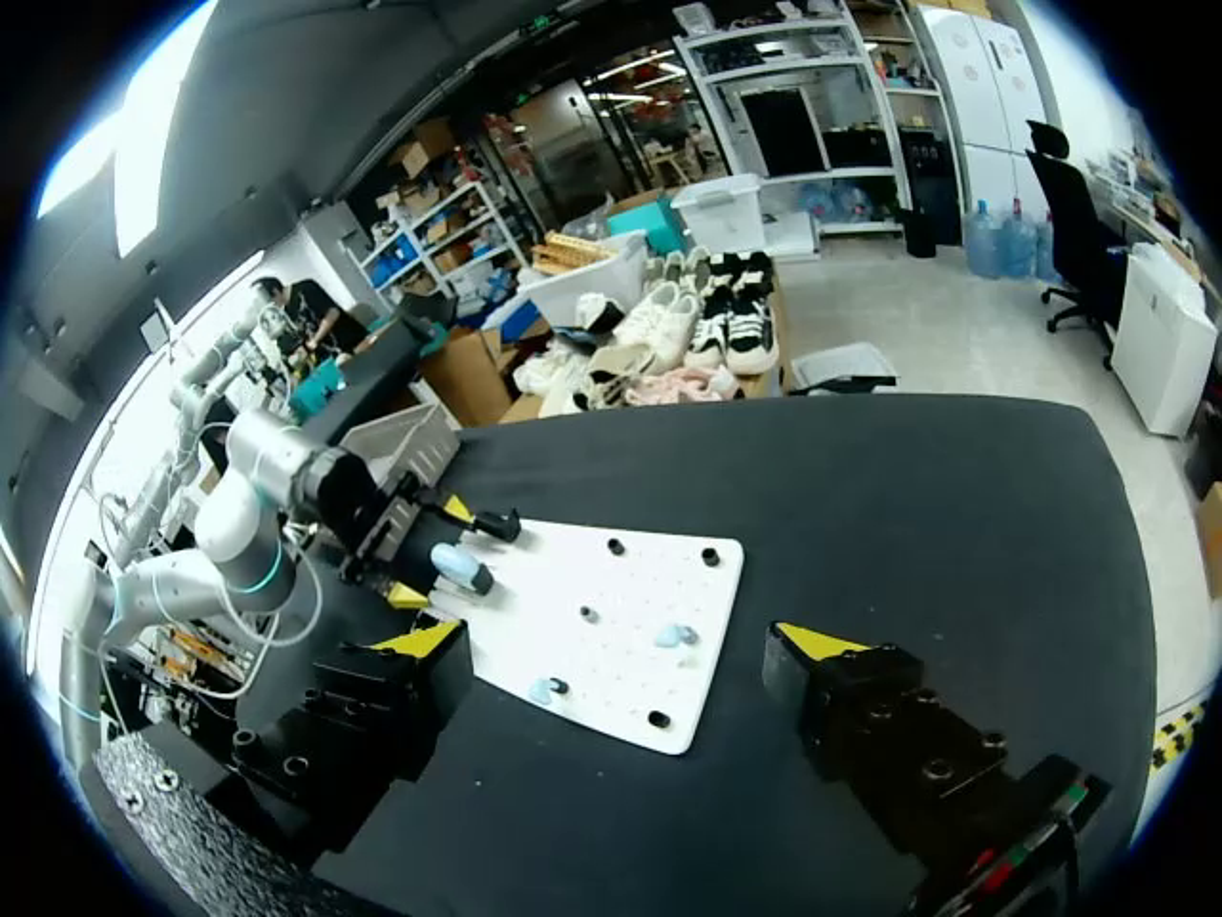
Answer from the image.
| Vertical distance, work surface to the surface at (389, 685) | 22 centimeters. |
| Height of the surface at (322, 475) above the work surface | 18 centimeters. |
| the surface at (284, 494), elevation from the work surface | 18 centimeters. |
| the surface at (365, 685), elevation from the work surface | 22 centimeters. |
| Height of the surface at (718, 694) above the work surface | 0 centimeters. |
